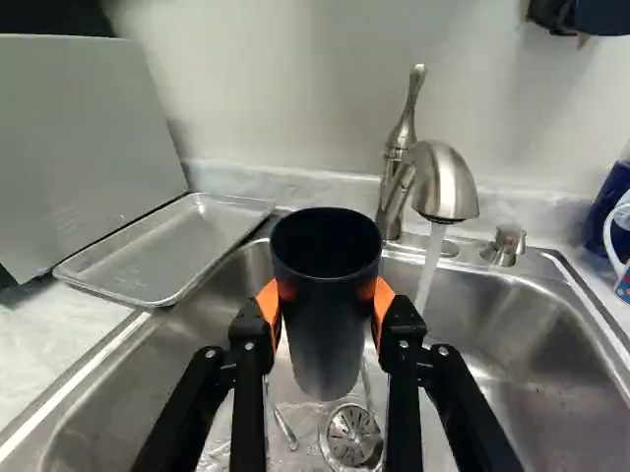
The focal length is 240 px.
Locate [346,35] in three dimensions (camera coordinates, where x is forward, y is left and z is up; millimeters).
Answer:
(387, -37, 351)

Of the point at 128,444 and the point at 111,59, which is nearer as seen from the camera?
the point at 128,444

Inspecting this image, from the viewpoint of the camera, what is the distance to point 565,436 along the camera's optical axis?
282 millimetres

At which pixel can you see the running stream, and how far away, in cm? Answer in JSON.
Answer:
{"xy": [431, 262], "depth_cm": 21.7}

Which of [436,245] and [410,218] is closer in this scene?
[436,245]

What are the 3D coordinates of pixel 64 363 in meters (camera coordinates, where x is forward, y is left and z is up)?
(0.256, 0.295, -0.134)

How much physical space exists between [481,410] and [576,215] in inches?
20.65

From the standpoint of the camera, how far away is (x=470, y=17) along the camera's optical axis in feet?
1.104

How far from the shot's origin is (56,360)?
25.9 cm

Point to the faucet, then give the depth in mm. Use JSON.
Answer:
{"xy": [449, 186], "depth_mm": 187}

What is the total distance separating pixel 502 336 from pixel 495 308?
0.174 feet

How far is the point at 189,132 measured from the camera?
0.560 metres

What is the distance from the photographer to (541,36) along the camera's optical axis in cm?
32.5

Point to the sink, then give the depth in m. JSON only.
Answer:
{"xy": [512, 324], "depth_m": 0.384}

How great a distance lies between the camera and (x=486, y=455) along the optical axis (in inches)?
3.07

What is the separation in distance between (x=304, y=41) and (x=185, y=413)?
20.81 inches

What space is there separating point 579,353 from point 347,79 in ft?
1.774

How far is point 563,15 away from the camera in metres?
0.259

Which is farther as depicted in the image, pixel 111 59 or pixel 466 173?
pixel 111 59

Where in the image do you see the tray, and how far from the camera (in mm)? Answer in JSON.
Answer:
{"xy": [162, 254], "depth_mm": 422}

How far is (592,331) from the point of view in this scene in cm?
29.1
